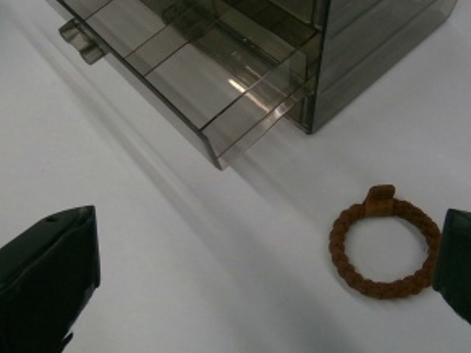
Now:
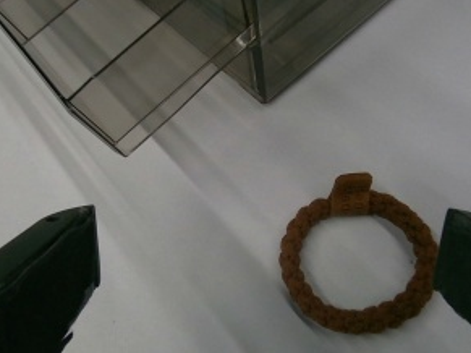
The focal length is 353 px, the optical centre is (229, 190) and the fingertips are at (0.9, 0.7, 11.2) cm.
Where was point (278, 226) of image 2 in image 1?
[325, 224]
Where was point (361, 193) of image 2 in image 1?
[387, 200]
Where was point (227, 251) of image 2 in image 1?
[289, 243]
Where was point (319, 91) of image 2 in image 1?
[351, 126]
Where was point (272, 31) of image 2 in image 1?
[324, 84]
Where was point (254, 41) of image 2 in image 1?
[313, 92]
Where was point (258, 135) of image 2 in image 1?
[305, 157]
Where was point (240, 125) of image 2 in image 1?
[290, 150]
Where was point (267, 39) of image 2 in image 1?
[321, 90]
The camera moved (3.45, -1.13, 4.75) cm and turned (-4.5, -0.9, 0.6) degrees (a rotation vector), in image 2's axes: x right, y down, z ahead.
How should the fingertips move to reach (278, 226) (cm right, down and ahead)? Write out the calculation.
In image 1: (325, 224)
Lens distortion: small
With the camera's turn undone = (325, 224) rotated by (4.5, 0.9, -0.6) degrees = (331, 195)
Parallax in x = 331 - 278 = 53 px
Pixels from centre = 331 - 229 = 102 px
Depth = (focal length * move right - pixels from centre * move ahead) / parallax = (353 * 3.45 - 102 * 4.75) / 53 = (1217.85 - 484.5) / 53 = 733.35 / 53 = 13.8 cm
Right of the camera = (x - centre x) * depth / focal length = (278 - 229) * 13.8 / 353 = 1.9 cm
Down from the camera = (y - centre y) * depth / focal length = (226 - 190) * 13.8 / 353 = 1.4 cm
Offset = (right, down, depth) - fingertips = (1.9, 1.4, 13.8) - (0.9, 0.7, 11.2) = (1.0, 0.7, 2.6) cm
Between the fingers? no
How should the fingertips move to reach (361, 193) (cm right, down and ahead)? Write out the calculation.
In image 1: (387, 200)
Lens distortion: small
With the camera's turn undone = (387, 200) rotated by (4.5, 0.9, -0.6) degrees = (394, 171)
Parallax in x = 394 - 361 = 33 px
Pixels from centre = 394 - 229 = 165 px
Depth = (focal length * move right - pixels from centre * move ahead) / parallax = (353 * 3.45 - 165 * 4.75) / 33 = (1217.85 - 783.75) / 33 = 434.1 / 33 = 13.2 cm
Right of the camera = (x - centre x) * depth / focal length = (361 - 229) * 13.2 / 353 = 4.9 cm
Down from the camera = (y - centre y) * depth / focal length = (193 - 190) * 13.2 / 353 = 0.1 cm
Offset = (right, down, depth) - fingertips = (4.9, 0.1, 13.2) - (0.9, 0.7, 11.2) = (4.0, -0.6, 2.0) cm
Between the fingers? no
